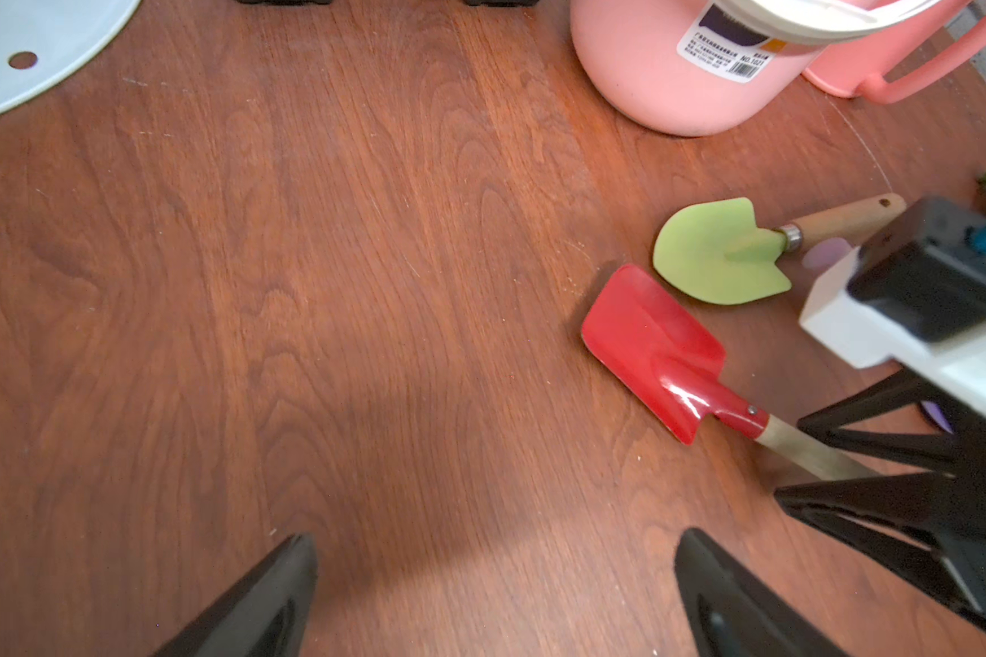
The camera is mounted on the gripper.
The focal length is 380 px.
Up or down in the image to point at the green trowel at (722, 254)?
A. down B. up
B. up
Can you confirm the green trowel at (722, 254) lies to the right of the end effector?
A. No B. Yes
B. Yes
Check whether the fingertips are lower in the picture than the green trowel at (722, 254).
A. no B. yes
B. yes
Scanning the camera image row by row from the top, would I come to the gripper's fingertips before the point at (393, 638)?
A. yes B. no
A. yes
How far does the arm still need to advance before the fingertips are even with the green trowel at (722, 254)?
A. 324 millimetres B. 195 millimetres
B. 195 millimetres
